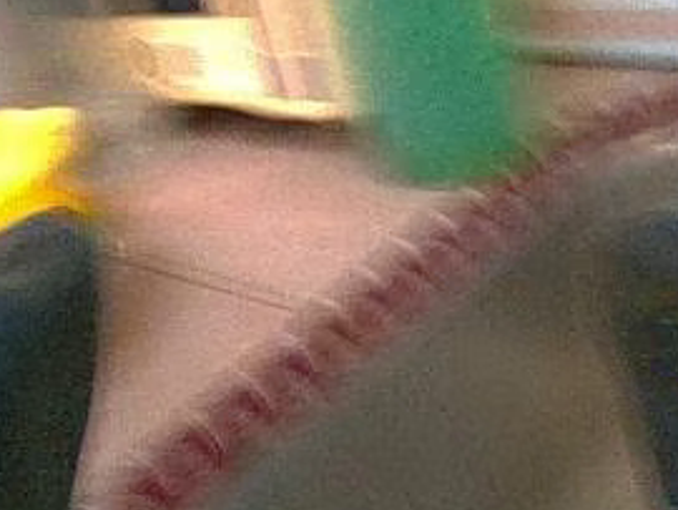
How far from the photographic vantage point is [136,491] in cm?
24.8

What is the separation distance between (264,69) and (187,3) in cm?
4.3

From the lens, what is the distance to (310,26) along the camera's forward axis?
357 mm

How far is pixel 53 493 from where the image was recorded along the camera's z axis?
0.081m

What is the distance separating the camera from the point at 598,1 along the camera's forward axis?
0.470 meters

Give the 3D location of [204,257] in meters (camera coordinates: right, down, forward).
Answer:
(-0.047, 0.000, 0.350)

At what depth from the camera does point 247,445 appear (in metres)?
0.260

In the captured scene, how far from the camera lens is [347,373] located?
0.924 feet

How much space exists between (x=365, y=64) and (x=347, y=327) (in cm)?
9.6

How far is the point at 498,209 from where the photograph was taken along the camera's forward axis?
1.103ft

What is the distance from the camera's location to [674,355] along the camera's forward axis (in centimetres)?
8.5

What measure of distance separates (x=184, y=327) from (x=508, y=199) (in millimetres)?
116

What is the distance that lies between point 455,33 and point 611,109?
0.295 ft

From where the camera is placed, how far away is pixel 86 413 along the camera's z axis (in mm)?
94

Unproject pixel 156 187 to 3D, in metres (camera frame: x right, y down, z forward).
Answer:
(-0.076, -0.029, 0.417)

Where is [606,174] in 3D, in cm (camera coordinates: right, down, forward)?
(9.4, -2.9, 35.6)
